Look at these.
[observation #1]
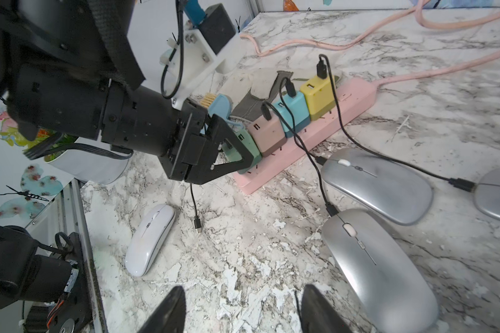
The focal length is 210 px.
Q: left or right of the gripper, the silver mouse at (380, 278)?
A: The silver mouse at (380, 278) is positioned to the gripper's right.
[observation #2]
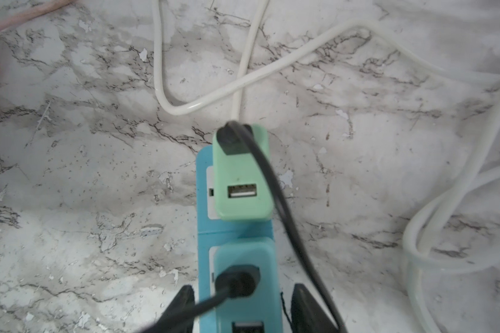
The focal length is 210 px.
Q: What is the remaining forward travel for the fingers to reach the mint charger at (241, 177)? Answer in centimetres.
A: Counting only the direction the gripper points, the mint charger at (241, 177) is ahead of the jaw tips by 1.6 cm.
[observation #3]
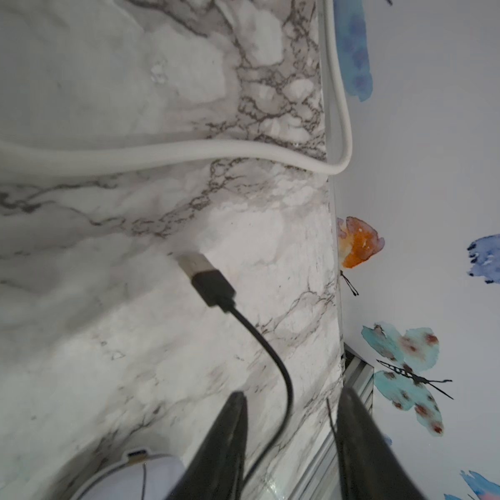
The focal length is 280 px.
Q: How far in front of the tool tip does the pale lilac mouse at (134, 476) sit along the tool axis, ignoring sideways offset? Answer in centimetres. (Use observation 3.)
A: Depth-wise, along the approach, the pale lilac mouse at (134, 476) lies in front of the fingers by 0.6 cm.
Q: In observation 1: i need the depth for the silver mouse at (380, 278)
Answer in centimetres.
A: The camera sees the silver mouse at (380, 278) at a depth of 18.9 cm.
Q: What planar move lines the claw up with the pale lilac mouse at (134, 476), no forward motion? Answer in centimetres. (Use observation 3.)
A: The sideways and vertical offset from the gripper's axis to the pale lilac mouse at (134, 476) is 6.8 cm to the left and 5.2 cm down.
